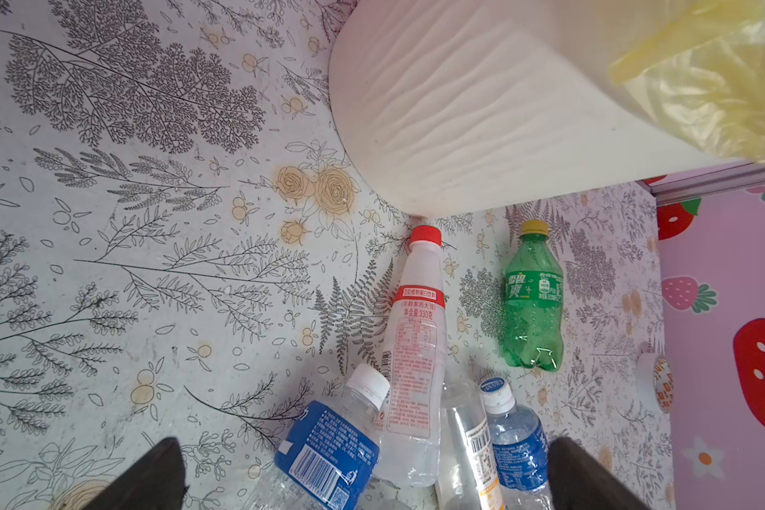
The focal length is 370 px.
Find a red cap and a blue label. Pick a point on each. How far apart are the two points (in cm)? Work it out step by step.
Red cap: at (427, 233), depth: about 36.1 cm
Blue label: at (326, 455), depth: about 24.5 cm
Offset across the image: about 16.2 cm
Depth offset = 36.1 - 24.5 = 11.6 cm
Distance = sqrt(offset across the image^2 + depth offset^2) = sqrt(16.2^2 + 11.6^2) = 19.9 cm
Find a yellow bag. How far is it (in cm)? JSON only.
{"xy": [764, 94], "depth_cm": 14.8}
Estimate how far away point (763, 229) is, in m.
0.679
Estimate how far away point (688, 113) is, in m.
0.157
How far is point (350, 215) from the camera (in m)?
0.345
